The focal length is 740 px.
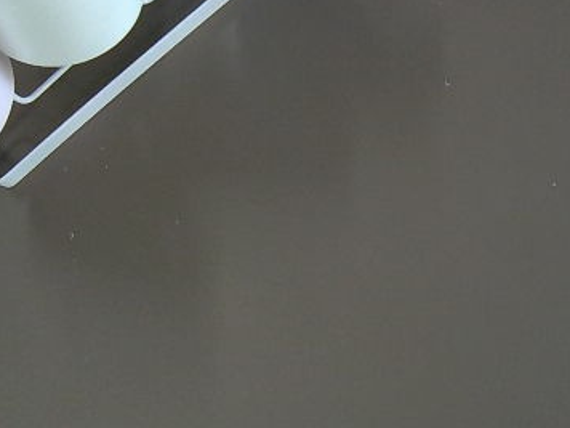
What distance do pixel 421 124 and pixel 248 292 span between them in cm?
13.1

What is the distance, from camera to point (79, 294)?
423 millimetres

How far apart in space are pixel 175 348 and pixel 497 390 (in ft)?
0.57

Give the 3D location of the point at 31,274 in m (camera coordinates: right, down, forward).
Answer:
(-0.143, 0.035, 0.429)

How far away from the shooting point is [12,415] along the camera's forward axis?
16.55 inches

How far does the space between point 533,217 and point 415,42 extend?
115 millimetres

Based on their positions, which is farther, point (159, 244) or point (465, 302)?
point (159, 244)

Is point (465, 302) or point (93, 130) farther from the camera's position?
point (93, 130)

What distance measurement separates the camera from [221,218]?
41.5 cm

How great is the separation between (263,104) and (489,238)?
5.66 inches

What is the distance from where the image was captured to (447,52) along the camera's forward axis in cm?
40.6

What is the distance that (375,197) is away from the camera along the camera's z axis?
40.2 cm

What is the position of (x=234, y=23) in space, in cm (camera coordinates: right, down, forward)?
(-2.8, -10.7, 42.9)

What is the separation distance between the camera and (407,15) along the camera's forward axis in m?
0.41

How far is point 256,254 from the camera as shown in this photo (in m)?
0.41

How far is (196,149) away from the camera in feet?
1.39

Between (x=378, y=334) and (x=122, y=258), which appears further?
(x=122, y=258)

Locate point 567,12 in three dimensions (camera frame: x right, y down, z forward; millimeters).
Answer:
(152, -108, 398)

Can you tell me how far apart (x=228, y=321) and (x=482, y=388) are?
0.462ft

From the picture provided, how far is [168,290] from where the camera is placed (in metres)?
0.41

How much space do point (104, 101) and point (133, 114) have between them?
0.060 feet
